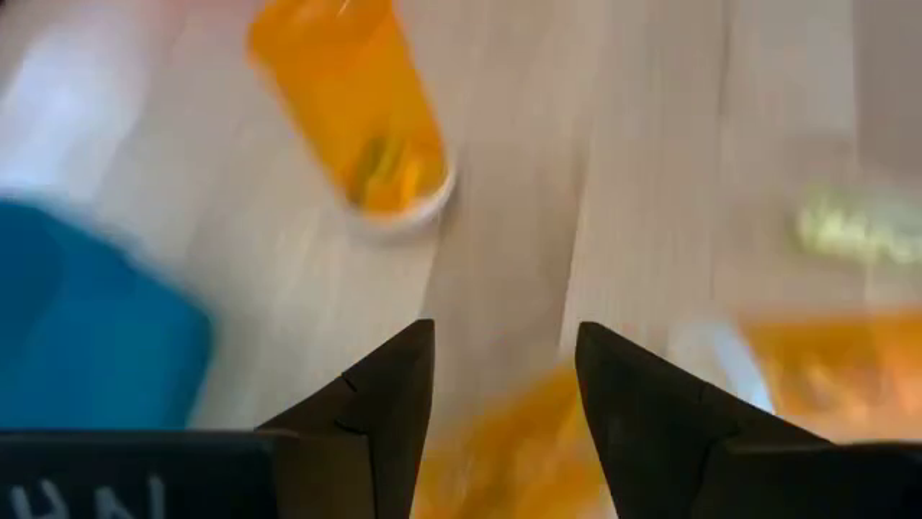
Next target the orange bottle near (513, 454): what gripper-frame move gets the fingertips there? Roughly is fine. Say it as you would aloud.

right four millimetres, then down forty-six millimetres, then forward fifteen millimetres

